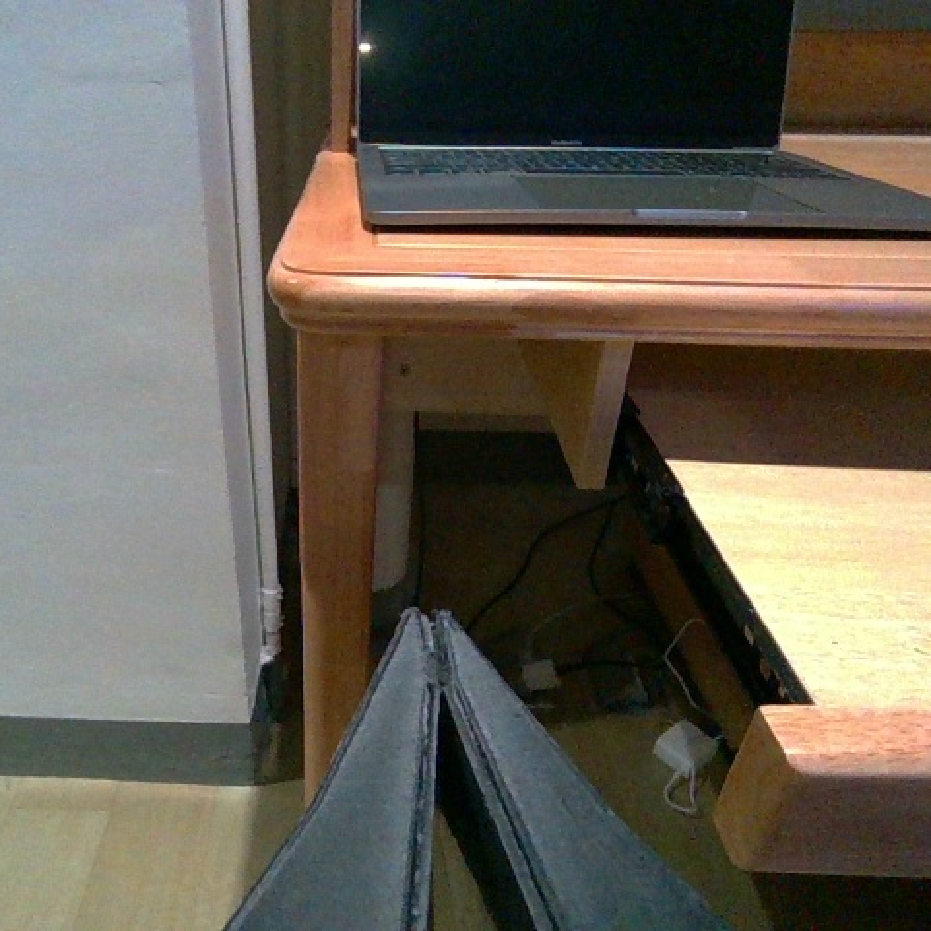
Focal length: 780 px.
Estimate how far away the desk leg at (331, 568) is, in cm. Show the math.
Physical size: about 3.8 cm
Endpoints: (301, 568), (373, 568)
Apparent size = 373 - 301 = 72 px
Depth = focal length * physical size / apparent size = 780 * 3.8 / 72 = 41.2 cm
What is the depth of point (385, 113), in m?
0.533
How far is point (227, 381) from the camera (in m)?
0.692
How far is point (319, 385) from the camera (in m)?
0.348
